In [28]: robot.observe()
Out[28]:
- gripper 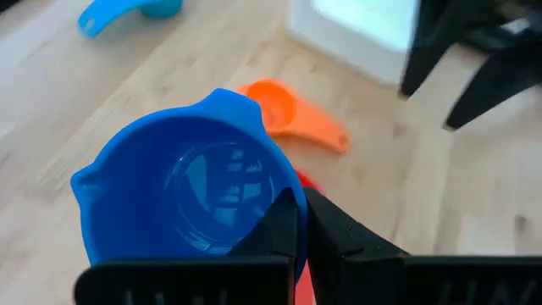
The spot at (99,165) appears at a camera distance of 9.8 cm.
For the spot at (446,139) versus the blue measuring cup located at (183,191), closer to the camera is the blue measuring cup located at (183,191).
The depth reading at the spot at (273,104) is 30.4 cm.
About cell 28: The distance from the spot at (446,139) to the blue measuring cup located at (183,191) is 34.6 cm.
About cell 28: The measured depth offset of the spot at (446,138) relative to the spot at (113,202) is 24.2 cm.
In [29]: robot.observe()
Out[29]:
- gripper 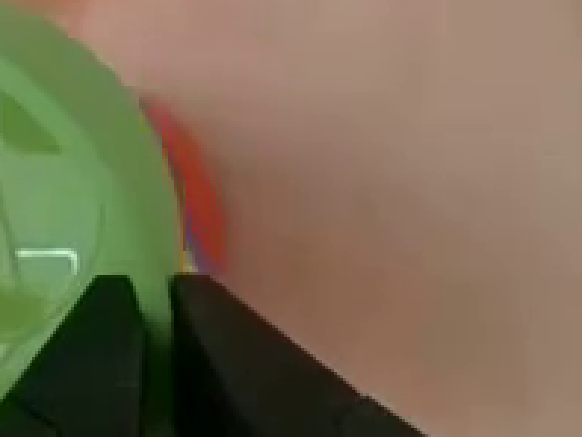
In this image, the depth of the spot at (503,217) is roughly 24.0 cm.
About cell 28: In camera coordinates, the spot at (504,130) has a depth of 37.7 cm.
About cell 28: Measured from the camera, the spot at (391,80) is 35.9 cm away.
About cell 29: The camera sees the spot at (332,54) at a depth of 24.8 cm.
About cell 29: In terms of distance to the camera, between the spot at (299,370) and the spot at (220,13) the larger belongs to the spot at (220,13).
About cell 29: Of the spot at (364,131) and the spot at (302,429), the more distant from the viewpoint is the spot at (364,131).
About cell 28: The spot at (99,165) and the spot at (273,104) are 22.3 cm apart.
